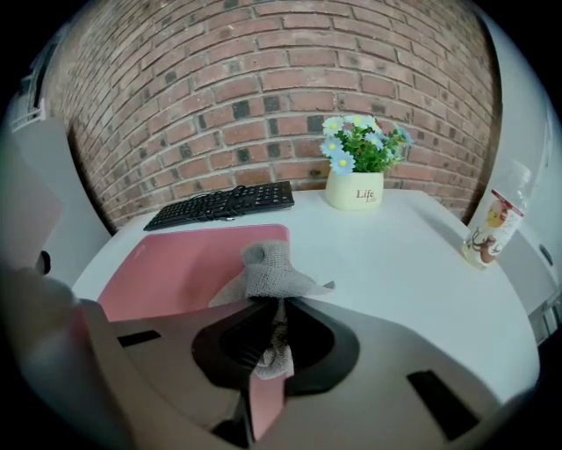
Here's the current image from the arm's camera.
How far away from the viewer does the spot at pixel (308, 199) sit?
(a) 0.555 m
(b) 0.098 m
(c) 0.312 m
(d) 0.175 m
c
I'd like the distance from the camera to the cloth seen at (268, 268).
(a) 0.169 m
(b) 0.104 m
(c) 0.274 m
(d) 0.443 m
b
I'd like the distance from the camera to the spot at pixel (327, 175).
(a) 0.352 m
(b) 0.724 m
a
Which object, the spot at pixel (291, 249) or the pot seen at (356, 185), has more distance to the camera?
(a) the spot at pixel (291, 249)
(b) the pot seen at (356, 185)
b
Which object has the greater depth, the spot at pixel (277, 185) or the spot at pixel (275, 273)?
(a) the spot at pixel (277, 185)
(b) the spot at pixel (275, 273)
a
